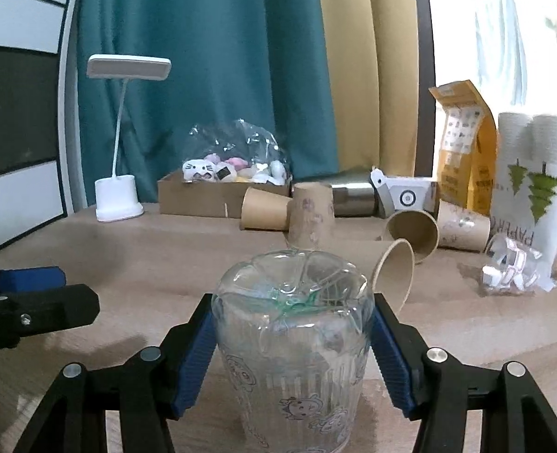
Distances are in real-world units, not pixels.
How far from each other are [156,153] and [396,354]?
0.674 m

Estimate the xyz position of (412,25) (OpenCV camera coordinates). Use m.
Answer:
(0.256, -0.395, 0.413)

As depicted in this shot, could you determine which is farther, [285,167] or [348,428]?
[285,167]

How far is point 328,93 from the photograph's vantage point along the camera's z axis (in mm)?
485

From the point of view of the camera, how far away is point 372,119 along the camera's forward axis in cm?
50.3

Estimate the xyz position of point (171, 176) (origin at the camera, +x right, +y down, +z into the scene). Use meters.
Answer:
(-0.230, -0.107, 0.576)

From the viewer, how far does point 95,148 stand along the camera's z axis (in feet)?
1.894

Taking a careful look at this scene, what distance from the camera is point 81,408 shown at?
0.049 metres

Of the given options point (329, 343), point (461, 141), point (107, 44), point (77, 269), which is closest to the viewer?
point (329, 343)

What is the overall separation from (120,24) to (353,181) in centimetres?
64.3

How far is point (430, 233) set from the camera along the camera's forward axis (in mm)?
328

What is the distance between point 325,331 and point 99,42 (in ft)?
2.338

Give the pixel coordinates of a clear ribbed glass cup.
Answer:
(295, 351)

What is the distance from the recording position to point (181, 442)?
0.409 ft

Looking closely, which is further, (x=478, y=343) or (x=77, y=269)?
(x=77, y=269)

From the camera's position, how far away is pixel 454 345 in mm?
193

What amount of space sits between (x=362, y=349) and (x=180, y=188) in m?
0.496

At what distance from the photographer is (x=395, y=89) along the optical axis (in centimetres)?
46.9
